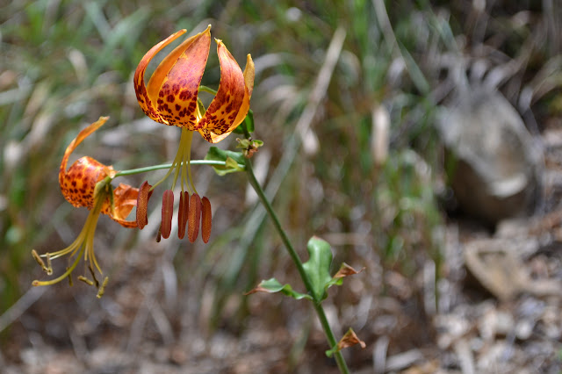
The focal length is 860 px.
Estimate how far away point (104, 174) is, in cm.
44.2
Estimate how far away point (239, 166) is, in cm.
40.3
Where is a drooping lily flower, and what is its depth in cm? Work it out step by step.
Position in the image: (191, 115)
Endpoints: (181, 236), (200, 32)
Size in pixels = √((200 - 181)² + (236 - 32)²) = 205 px
Actual size ≈ 9.3 cm
Depth = focal length × actual size / size in pixels = 860 × 9.3 / 205 = 39.0 cm
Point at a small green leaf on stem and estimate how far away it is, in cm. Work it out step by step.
Position in the image: (278, 288)
Endpoints: (246, 292), (312, 298)
Size in pixels = √((312 - 246)² + (298 - 292)²) = 66 px
Actual size ≈ 3.4 cm
Depth = focal length × actual size / size in pixels = 860 × 3.4 / 66 = 44.3 cm
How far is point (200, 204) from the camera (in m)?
0.397
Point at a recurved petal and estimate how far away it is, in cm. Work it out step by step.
Position in the image: (224, 97)
Endpoints: (215, 141), (232, 55)
Size in pixels = √((232 - 215)² + (141 - 55)²) = 88 px
Actual size ≈ 3.9 cm
Depth = focal length × actual size / size in pixels = 860 × 3.9 / 88 = 38.1 cm
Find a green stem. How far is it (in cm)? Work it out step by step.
Position in the image: (169, 166)
Endpoints: (115, 174), (243, 165)
Size in pixels = √((243 - 115)² + (174 - 165)²) = 128 px
Actual size ≈ 6.0 cm
Depth = focal length × actual size / size in pixels = 860 × 6.0 / 128 = 40.3 cm
